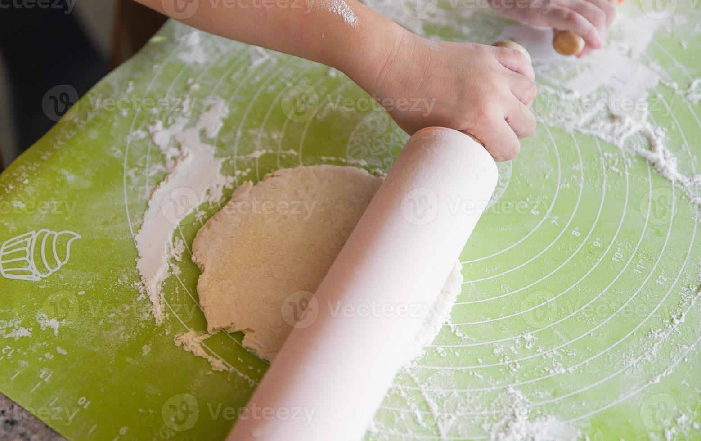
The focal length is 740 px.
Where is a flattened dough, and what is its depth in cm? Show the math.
Pixel: (285, 249)
Edge pixels: (197, 287), (380, 182)
Apparent size = √((380 − 197)² + (287 − 182)²) = 211 px
Physical size ≈ 12.3 cm
Depth = focal length × physical size / apparent size = 740 × 12.3 / 211 = 43.1 cm
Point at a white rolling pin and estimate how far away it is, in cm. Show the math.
Pixel: (377, 277)
Edge pixels: (287, 439), (469, 138)
Apparent size = √((469 − 287)² + (439 − 138)²) = 352 px
Physical size ≈ 17.9 cm
Depth = focal length × physical size / apparent size = 740 × 17.9 / 352 = 37.6 cm
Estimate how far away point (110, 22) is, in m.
0.60
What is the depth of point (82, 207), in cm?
45.8
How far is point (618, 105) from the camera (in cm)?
52.4
